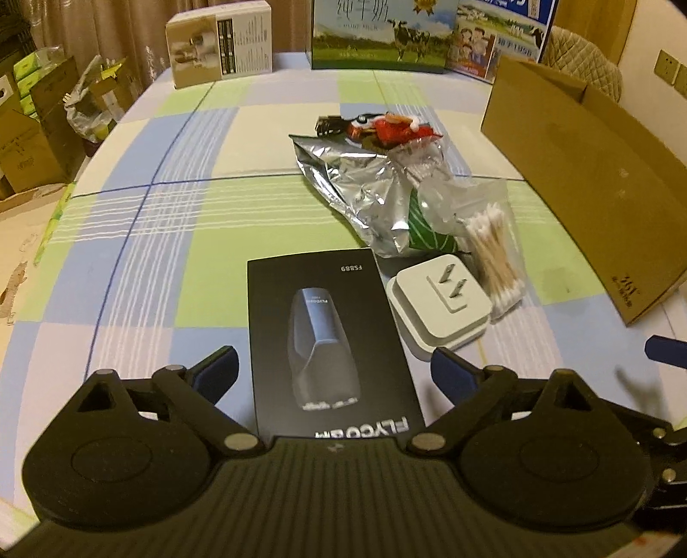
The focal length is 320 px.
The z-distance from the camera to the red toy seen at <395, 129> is 12 inches.
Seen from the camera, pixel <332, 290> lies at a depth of 7 inches.
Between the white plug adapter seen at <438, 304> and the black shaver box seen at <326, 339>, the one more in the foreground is the black shaver box.
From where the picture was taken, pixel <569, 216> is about 11 inches away.
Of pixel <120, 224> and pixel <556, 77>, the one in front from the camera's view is pixel <120, 224>.
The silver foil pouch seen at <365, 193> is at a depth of 10 inches.
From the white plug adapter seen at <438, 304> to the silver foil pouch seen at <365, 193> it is 4 inches.
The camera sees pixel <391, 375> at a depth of 6 inches.
